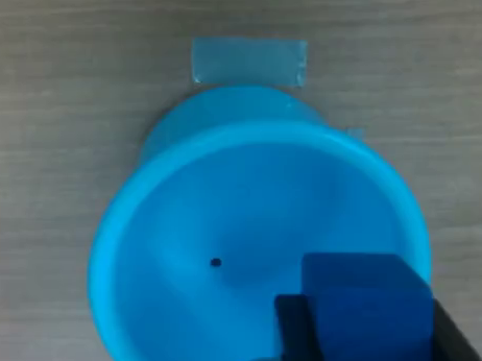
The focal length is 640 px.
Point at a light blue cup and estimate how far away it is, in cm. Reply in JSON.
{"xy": [245, 185], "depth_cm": 25.4}
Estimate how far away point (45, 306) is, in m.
0.268
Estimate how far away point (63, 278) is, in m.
0.264
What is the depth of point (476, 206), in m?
0.269
